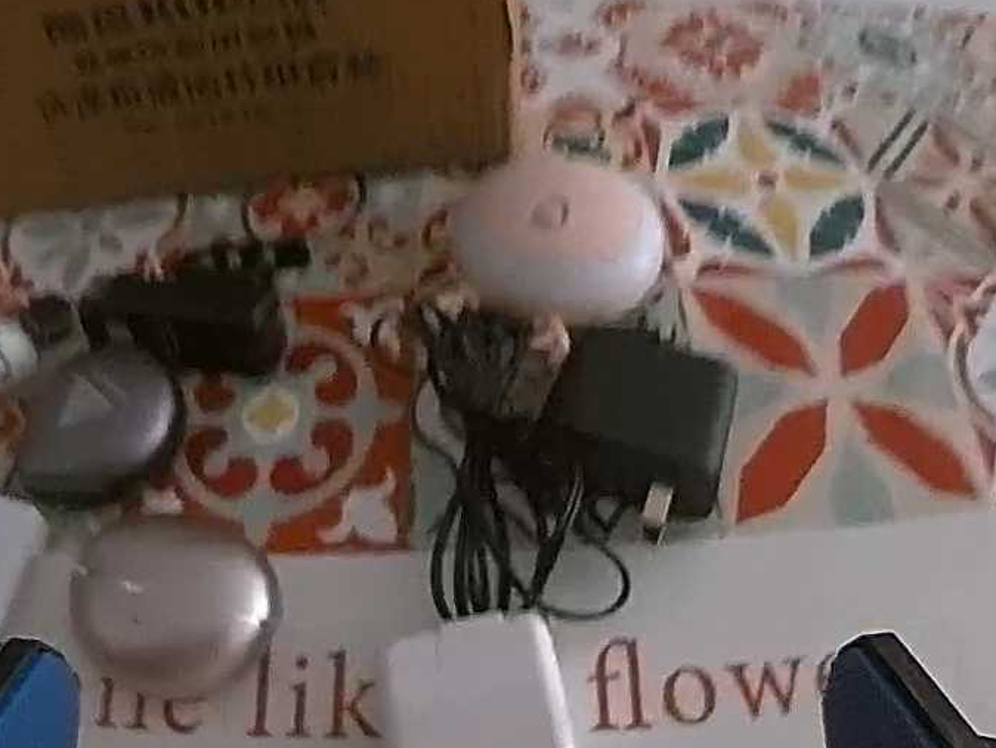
<question>Which way could the white cube adapter seen at x=478, y=723 slide in the image and risk hitting the black power adapter seen at x=642, y=410, right or left?
A) right
B) left</question>
<answer>A) right</answer>
<question>If the robot must leave behind whichever item appears nearer the bottom of the photo, which of the white cube adapter seen at x=478, y=723 or the black power adapter seen at x=642, y=410 does it take?
A) the white cube adapter
B) the black power adapter</question>
<answer>B) the black power adapter</answer>
<question>Starting at the black power adapter seen at x=642, y=410 in the picture, which direction, right or left, leads horizontally to the white cube adapter seen at x=478, y=723?
A) right
B) left</question>
<answer>B) left</answer>
